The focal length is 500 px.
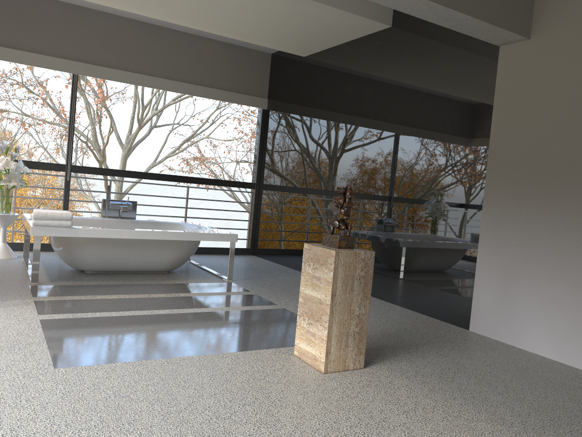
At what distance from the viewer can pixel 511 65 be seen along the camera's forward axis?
395 centimetres

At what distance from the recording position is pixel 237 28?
5.72 metres

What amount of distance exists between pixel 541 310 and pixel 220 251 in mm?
4658

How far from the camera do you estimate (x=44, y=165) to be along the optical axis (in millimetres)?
6057

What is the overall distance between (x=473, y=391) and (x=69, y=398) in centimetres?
207

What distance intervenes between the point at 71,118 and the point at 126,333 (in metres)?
3.85

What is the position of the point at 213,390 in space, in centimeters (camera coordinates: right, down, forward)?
(-38, 86, 247)

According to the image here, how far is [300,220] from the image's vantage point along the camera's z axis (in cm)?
649

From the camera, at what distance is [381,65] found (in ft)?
17.3

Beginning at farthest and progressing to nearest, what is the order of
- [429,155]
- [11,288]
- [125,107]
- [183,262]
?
1. [125,107]
2. [183,262]
3. [429,155]
4. [11,288]

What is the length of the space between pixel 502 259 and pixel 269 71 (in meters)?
4.72

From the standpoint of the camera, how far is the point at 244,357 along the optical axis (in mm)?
2979

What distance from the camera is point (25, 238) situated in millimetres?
5485

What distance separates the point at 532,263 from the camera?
3699 mm

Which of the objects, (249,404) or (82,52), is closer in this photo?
(249,404)

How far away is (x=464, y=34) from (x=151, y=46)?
4022mm

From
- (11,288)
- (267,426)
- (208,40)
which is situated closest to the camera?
(267,426)

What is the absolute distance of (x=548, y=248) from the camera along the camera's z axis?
360 cm

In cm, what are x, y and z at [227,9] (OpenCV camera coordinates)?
(-65, -207, 512)

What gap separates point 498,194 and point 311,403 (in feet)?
8.00

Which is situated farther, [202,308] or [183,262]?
[183,262]

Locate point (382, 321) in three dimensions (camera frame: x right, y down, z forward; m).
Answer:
(0.76, 0.90, 4.19)

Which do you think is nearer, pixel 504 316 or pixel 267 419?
pixel 267 419
